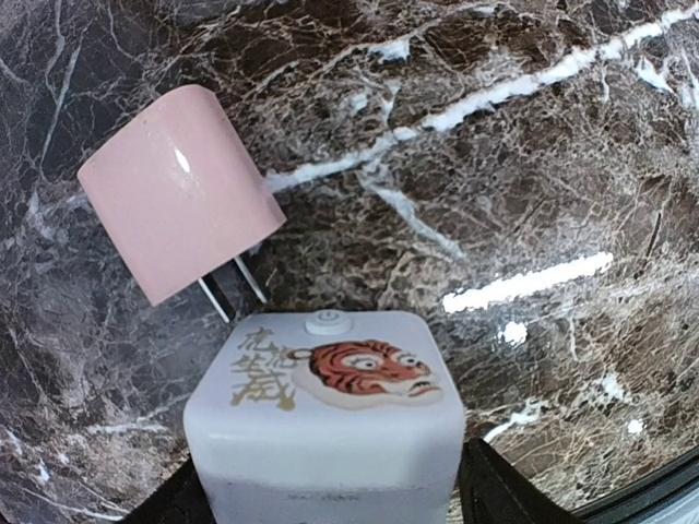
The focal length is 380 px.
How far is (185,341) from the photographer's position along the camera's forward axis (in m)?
0.119

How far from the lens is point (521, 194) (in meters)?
0.104

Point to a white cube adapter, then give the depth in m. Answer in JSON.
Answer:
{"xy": [328, 415], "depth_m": 0.063}

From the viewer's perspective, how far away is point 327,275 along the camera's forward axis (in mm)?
112

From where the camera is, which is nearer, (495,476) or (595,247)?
(495,476)

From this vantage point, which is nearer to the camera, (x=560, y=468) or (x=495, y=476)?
(x=495, y=476)

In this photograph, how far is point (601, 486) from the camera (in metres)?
0.138

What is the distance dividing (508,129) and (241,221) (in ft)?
0.261

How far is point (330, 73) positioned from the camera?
0.096 metres

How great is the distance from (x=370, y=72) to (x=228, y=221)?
0.057 m

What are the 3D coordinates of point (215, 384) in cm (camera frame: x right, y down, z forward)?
(-2.6, 2.5, 7.3)

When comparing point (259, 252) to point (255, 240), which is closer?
point (255, 240)

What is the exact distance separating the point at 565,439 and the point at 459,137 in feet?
0.429

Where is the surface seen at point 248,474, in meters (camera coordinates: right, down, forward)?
(-0.017, 0.040, 0.062)

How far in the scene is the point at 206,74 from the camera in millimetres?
96

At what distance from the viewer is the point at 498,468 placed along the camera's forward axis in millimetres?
72

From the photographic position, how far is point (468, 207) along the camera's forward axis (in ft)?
0.345

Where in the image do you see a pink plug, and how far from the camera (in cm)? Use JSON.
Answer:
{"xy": [175, 198], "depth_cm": 8.0}

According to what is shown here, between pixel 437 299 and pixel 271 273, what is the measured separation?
0.051 metres
